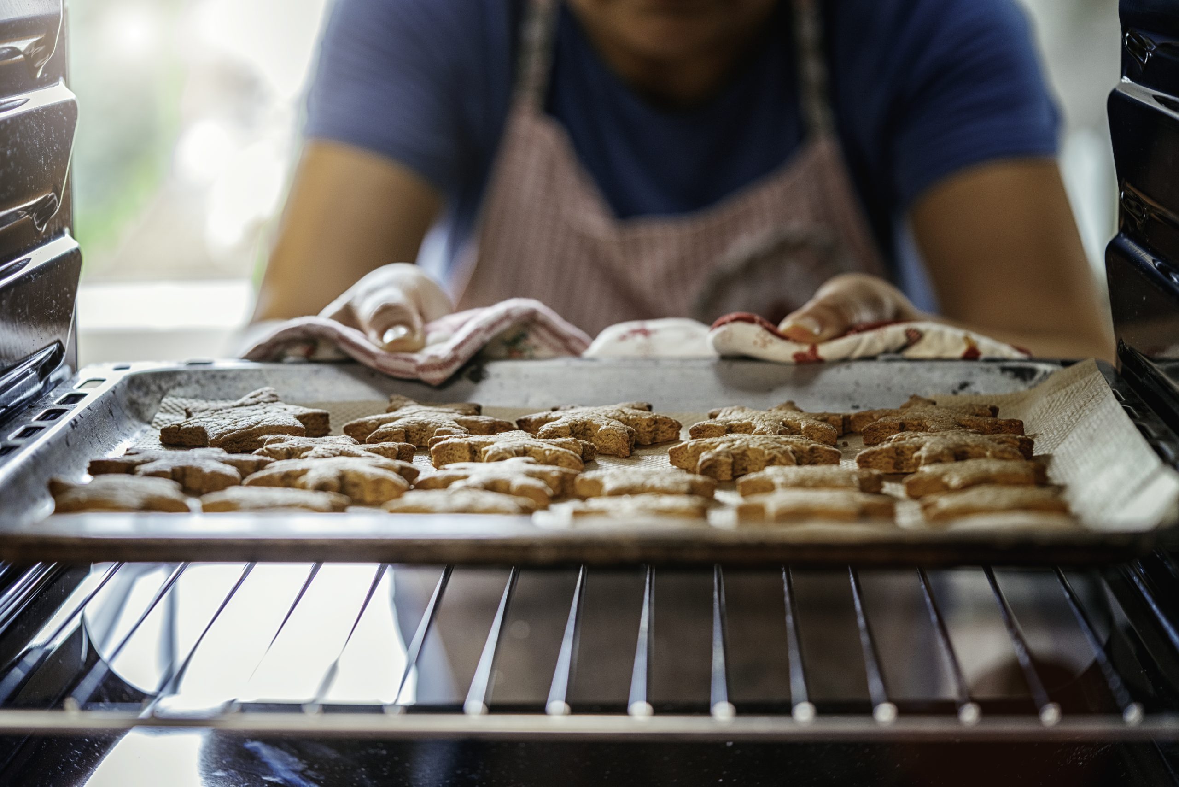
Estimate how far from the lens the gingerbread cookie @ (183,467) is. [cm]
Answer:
56.6 centimetres
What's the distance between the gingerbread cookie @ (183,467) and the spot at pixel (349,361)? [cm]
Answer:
13.7 centimetres
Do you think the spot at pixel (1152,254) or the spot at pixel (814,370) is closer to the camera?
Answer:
the spot at pixel (1152,254)
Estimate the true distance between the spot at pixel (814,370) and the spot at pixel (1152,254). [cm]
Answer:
16.9 centimetres
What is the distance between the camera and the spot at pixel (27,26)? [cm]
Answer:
54.9 centimetres
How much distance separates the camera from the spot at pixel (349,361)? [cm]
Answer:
68.7 centimetres
